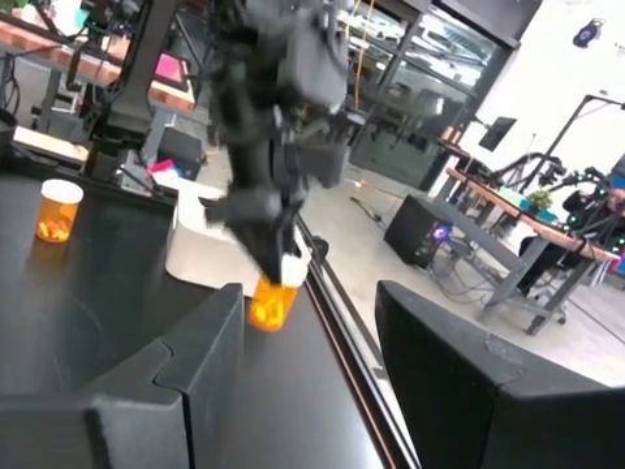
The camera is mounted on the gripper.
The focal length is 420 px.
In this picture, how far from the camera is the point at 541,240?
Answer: About 3.14 m
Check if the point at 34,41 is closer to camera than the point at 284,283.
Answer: No
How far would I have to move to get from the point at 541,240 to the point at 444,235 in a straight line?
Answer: About 0.74 m
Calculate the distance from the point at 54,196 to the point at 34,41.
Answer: About 1.30 m
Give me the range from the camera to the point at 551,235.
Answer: About 3.00 m
